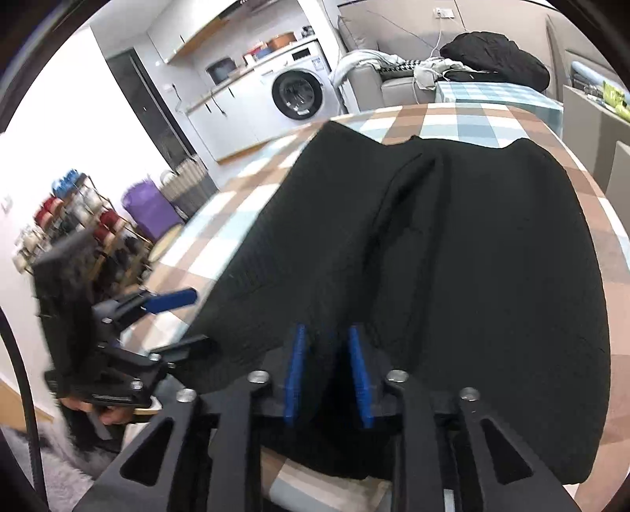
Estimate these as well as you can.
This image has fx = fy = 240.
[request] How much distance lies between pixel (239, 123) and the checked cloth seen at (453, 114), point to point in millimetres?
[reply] 2536 mm
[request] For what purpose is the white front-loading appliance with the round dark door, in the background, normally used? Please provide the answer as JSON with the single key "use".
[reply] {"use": "washing clothes"}
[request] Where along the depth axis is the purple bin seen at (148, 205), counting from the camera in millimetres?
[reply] 1255 mm
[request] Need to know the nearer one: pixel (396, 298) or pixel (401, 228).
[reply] pixel (396, 298)
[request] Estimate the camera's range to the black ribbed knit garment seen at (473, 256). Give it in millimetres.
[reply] 155 mm
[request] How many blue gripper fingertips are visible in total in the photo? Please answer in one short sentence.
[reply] Three blue gripper fingertips are visible.
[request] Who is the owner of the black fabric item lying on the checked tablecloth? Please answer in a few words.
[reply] The photo cannot show this.
